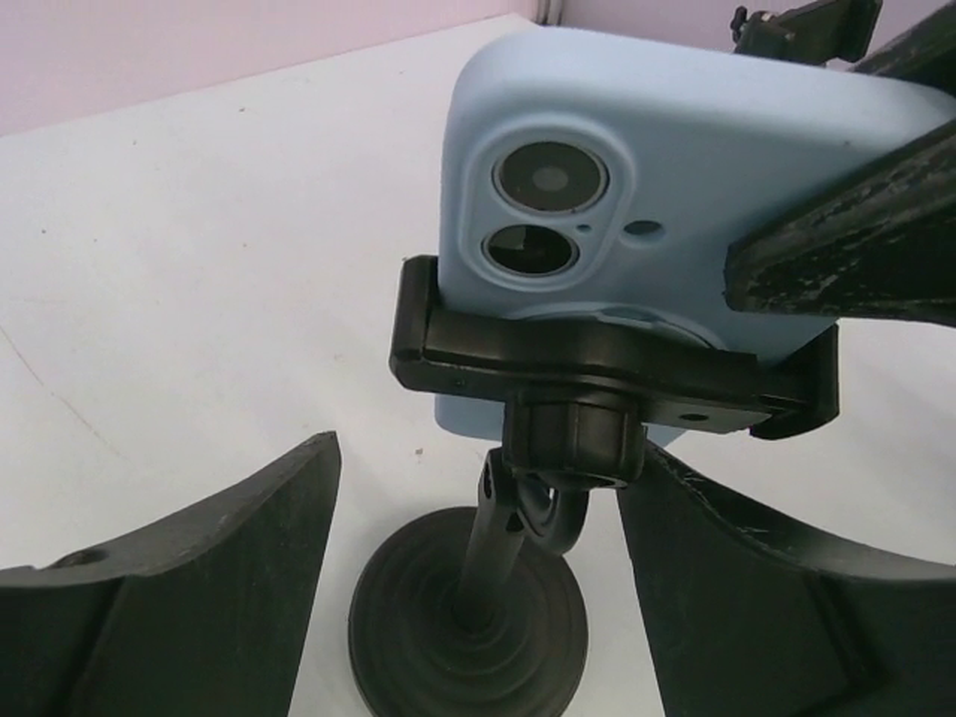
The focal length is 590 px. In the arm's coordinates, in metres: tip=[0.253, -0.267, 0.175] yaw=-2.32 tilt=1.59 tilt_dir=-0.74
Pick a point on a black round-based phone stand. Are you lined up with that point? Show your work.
Black round-based phone stand: pixel (475, 614)
Where the gripper would land if lowered vertically: (475, 432)
Offset right in the image ≈ 0.014 m
Offset up in the image ≈ -0.001 m
Image right, in the arm's axes = (cos(yaw), sin(yaw)) = (cos(-2.32), sin(-2.32)) = (-0.681, -0.732)
Image up, in the arm's axes = (-sin(yaw), cos(yaw)) = (0.732, -0.681)
Move = offset right × image right + offset up × image up = 0.014 × (-0.681, -0.732) + (-0.001) × (0.732, -0.681) = (-0.010, -0.010) m
Goal = tip + move = (0.253, -0.267) + (-0.010, -0.010) = (0.243, -0.277) m
Distance to move = √((-0.010)² + (-0.010)²) = 0.014 m
Lined up (within 0.02 m)? 0.014 < 0.02, so yes
